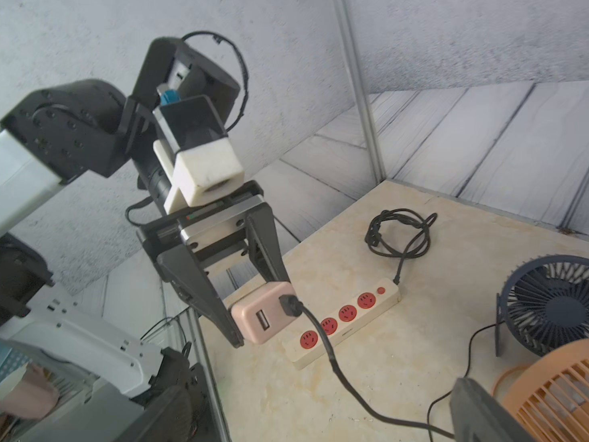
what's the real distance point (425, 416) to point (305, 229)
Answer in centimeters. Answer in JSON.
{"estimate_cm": 57.6}
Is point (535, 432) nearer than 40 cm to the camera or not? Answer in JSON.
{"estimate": true}
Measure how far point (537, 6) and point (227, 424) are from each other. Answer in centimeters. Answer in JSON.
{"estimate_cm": 83.7}
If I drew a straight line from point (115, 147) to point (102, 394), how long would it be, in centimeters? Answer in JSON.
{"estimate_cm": 70.2}
